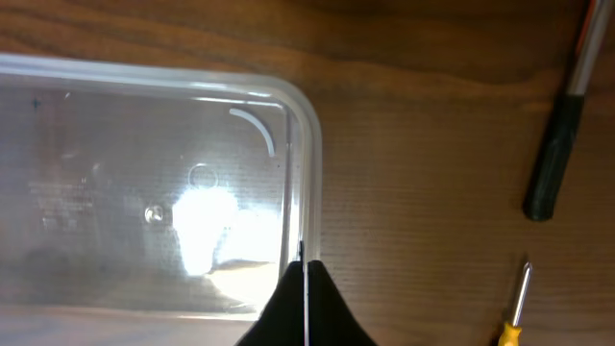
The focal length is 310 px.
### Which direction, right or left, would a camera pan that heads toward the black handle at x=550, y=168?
right

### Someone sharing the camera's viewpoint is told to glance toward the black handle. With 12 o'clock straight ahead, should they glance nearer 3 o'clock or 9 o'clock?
3 o'clock

